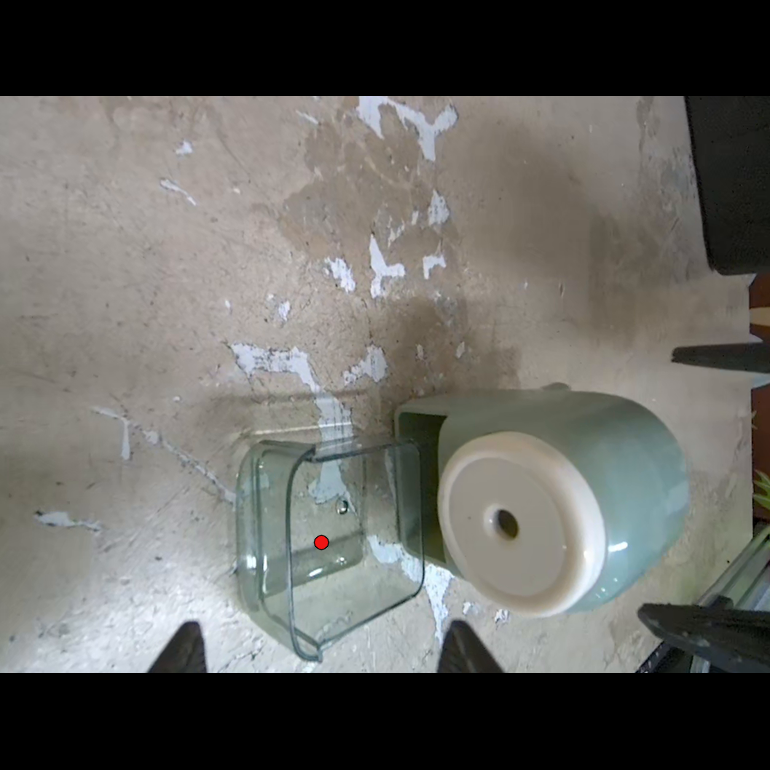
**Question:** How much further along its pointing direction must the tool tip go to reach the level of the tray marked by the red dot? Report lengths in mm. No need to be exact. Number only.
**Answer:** 68

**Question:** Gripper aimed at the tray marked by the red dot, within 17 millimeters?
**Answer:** nope

